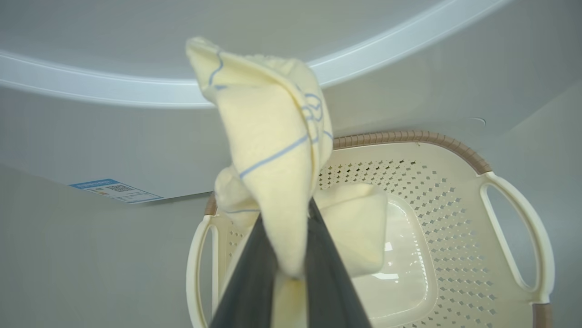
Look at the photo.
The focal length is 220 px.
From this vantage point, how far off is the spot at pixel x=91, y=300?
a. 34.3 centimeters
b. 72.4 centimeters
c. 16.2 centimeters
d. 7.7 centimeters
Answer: a
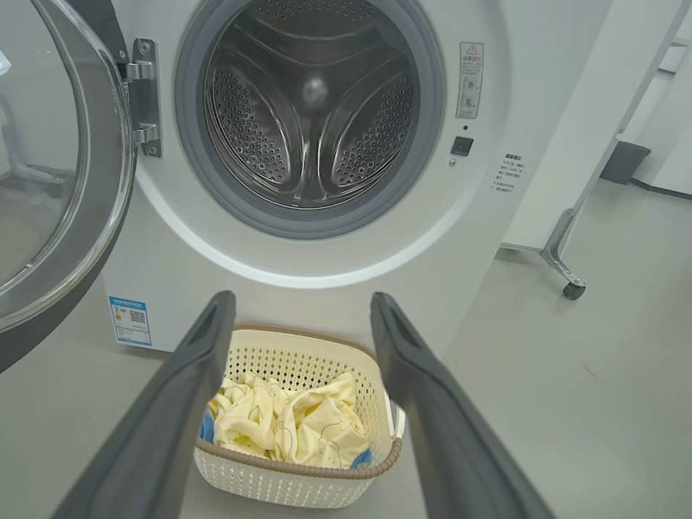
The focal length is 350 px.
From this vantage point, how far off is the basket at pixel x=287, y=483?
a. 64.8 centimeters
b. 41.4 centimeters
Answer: b
